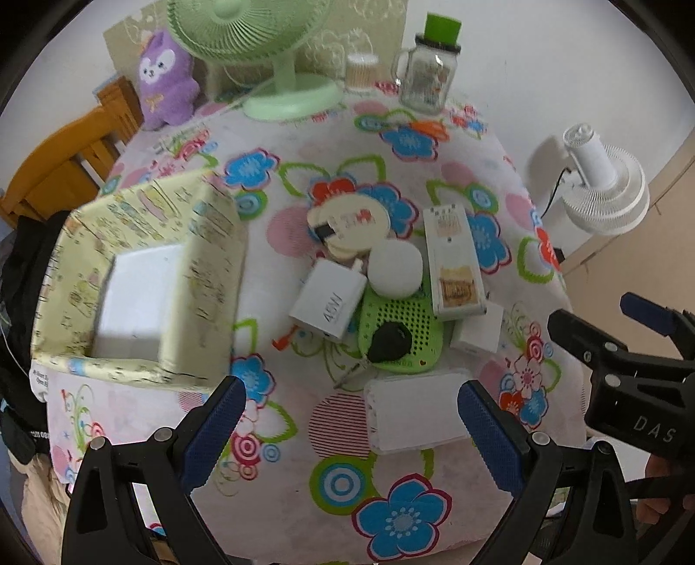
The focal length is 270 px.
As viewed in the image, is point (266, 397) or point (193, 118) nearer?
point (266, 397)

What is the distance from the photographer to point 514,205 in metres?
0.292

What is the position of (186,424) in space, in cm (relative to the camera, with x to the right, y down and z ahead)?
(-5.6, 4.1, 7.2)

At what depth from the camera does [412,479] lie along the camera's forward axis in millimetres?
184

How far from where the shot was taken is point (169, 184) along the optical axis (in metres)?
0.161

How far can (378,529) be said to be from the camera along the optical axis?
0.167 metres

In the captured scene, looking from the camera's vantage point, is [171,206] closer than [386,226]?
Yes

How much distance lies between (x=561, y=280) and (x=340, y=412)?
303 mm

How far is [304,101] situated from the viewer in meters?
0.326

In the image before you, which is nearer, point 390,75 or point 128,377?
point 128,377

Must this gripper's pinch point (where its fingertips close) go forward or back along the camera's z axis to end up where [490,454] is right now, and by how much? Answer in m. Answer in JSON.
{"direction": "back", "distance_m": 0.055}

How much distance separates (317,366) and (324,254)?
4.07 inches

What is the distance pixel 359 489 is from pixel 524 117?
79.7 cm

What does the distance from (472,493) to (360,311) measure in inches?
7.96

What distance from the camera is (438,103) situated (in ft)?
1.071

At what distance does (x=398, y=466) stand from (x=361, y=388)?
2.94 inches

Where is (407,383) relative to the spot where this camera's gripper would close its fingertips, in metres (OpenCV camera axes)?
(0.043, 0.025, 0.059)

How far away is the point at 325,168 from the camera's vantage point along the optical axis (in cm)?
29.2

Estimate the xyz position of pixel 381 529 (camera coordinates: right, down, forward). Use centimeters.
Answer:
(2.7, 19.3, 16.7)

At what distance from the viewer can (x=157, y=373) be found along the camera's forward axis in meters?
0.112

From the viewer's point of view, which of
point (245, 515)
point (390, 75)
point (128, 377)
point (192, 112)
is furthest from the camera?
point (390, 75)

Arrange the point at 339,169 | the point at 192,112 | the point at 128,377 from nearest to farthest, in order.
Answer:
the point at 128,377, the point at 339,169, the point at 192,112

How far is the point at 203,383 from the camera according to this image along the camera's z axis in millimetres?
152

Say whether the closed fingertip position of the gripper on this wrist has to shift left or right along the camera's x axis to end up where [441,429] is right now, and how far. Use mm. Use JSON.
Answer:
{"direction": "right", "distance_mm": 68}

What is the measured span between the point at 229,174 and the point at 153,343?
0.726 ft

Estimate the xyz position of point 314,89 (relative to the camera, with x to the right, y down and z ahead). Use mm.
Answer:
(-59, -355, 335)

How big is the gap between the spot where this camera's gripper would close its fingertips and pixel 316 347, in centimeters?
9.4
